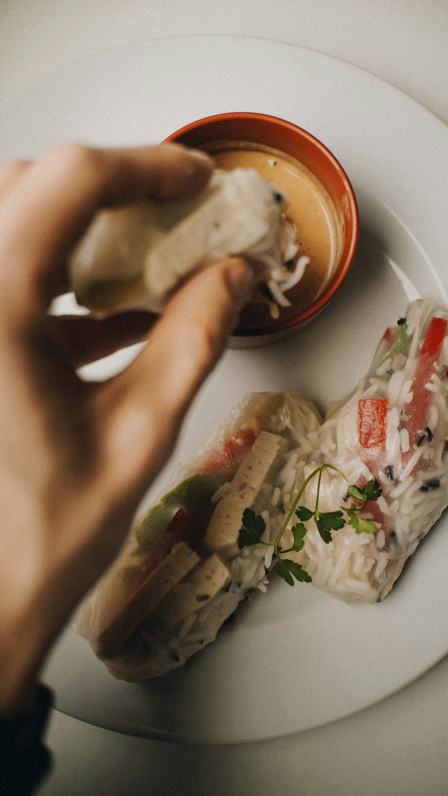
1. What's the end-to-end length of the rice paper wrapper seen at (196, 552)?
0.112 m
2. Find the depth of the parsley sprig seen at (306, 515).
0.224 m
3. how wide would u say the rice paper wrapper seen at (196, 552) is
0.046 m
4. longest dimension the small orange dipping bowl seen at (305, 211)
0.070 m
